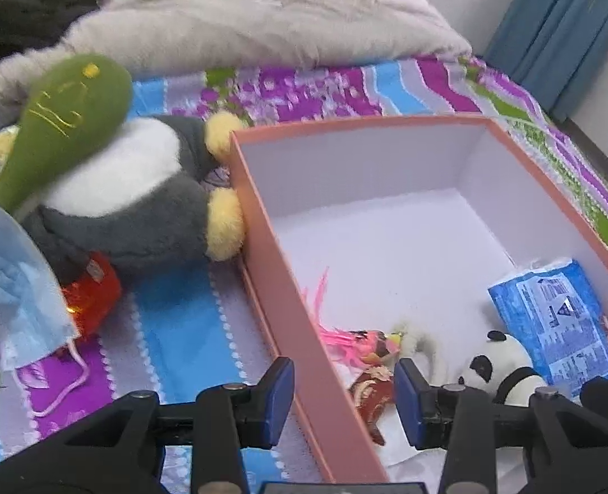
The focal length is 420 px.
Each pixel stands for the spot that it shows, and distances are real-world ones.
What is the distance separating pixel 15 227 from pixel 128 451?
0.978 ft

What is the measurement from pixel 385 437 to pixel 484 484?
0.892 feet

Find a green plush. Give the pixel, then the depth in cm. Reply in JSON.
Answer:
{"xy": [65, 120], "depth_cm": 29.1}

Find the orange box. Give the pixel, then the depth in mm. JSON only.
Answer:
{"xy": [284, 277], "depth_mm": 269}

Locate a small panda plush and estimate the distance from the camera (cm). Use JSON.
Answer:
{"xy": [500, 373], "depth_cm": 30.2}

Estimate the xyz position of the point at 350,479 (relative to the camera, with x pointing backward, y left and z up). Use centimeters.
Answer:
(-23.0, -2.6, -14.3)

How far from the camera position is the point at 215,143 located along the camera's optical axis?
373 millimetres

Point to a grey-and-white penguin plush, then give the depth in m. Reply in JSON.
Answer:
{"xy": [133, 210], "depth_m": 0.307}

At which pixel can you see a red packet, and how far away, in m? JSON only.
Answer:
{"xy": [93, 294], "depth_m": 0.315}

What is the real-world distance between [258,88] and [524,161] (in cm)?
37.5

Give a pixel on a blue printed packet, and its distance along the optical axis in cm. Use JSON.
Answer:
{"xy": [553, 325], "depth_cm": 35.1}

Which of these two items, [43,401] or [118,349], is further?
[118,349]

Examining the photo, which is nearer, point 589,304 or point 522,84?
point 589,304

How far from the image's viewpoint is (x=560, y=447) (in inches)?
2.46

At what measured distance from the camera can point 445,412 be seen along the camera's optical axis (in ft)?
0.32

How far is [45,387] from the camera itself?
0.949ft

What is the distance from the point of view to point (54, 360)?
0.31 meters

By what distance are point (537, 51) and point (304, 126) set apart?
7.043ft

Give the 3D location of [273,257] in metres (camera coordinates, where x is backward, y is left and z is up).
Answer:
(-0.285, 0.021, -0.007)

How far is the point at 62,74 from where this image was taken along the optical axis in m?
0.30

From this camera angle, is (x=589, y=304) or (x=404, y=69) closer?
(x=589, y=304)

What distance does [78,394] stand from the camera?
0.961 feet

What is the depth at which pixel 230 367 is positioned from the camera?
0.34 m
